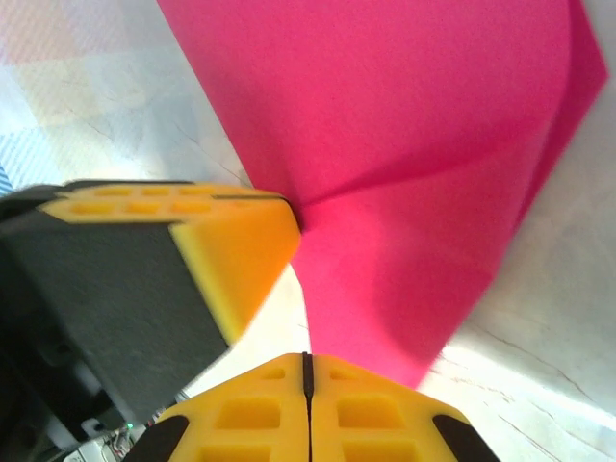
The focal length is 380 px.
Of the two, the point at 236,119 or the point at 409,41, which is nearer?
the point at 409,41

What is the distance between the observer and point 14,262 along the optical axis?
0.261 ft

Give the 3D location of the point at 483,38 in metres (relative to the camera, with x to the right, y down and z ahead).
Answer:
(0.031, -0.033, 0.064)

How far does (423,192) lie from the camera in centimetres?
8.4

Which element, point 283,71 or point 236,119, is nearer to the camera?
point 283,71

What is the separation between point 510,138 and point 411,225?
29 millimetres

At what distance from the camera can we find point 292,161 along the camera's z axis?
10.9 centimetres

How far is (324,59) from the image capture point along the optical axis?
87mm

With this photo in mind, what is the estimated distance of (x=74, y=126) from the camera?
232 mm

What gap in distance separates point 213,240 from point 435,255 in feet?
0.171

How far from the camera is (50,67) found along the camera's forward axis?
218mm

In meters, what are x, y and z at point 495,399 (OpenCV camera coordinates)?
(0.049, 0.043, 0.095)

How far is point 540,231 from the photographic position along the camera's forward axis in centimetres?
7.1

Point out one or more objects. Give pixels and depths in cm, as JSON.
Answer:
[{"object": "sheet", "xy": [404, 144], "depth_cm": 8.2}]

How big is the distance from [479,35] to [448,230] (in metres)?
0.038

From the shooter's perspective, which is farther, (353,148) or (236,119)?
(236,119)

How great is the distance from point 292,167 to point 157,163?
0.296ft

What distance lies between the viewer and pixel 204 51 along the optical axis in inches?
4.55
